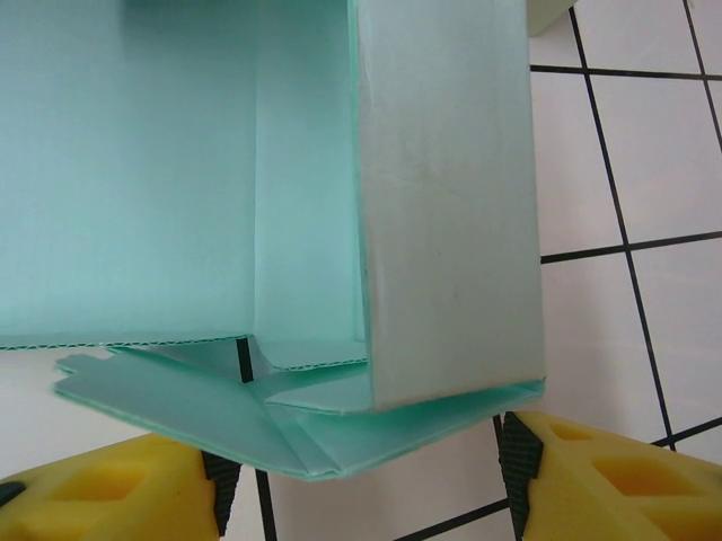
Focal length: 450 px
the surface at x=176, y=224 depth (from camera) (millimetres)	157
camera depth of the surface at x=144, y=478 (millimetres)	68
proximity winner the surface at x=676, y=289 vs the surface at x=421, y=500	surface at x=421, y=500
